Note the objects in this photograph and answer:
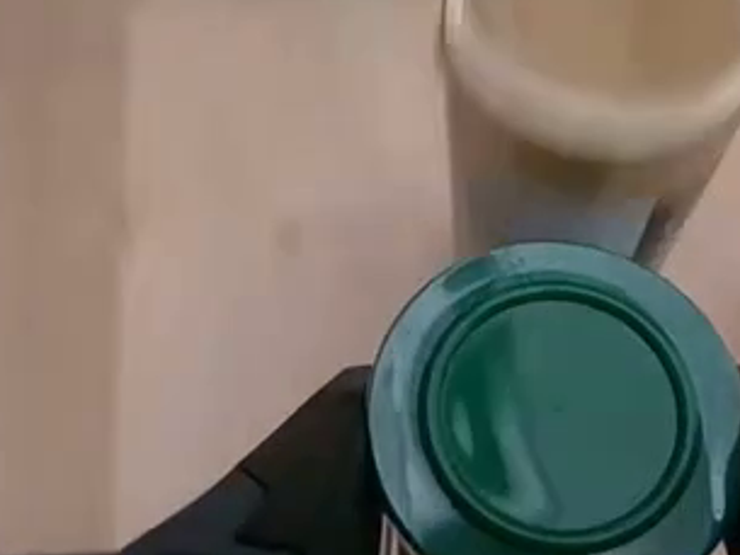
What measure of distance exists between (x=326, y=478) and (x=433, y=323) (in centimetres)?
2.2

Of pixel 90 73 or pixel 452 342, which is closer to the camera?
pixel 452 342

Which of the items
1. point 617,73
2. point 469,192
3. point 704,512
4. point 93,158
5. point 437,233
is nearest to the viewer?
point 704,512

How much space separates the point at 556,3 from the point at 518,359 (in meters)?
0.074

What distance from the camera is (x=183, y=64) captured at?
0.913 feet

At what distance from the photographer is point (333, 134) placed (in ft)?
0.850

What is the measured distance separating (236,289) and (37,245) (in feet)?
0.213

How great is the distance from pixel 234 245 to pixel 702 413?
185 mm

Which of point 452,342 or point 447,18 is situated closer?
point 452,342

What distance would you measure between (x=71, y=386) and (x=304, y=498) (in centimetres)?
18.1

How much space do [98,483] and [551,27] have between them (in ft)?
0.555

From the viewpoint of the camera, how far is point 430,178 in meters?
0.248

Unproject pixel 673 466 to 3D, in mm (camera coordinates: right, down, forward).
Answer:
(31, 20, 78)

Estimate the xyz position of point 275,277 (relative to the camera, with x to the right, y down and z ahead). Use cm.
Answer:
(-2.7, 0.0, 24.1)

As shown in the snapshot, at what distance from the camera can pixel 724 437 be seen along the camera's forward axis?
0.261ft

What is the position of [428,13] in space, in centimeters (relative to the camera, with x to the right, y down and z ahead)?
(2.1, -9.3, 27.6)

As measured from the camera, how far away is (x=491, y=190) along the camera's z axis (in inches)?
5.71

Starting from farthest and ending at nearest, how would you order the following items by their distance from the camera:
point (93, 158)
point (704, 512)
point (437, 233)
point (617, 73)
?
point (93, 158) → point (437, 233) → point (617, 73) → point (704, 512)

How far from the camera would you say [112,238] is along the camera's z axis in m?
0.253

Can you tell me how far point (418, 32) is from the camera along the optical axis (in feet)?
0.894

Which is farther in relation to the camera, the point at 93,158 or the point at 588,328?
the point at 93,158

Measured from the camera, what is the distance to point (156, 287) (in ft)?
0.802

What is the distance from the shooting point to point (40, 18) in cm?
29.4
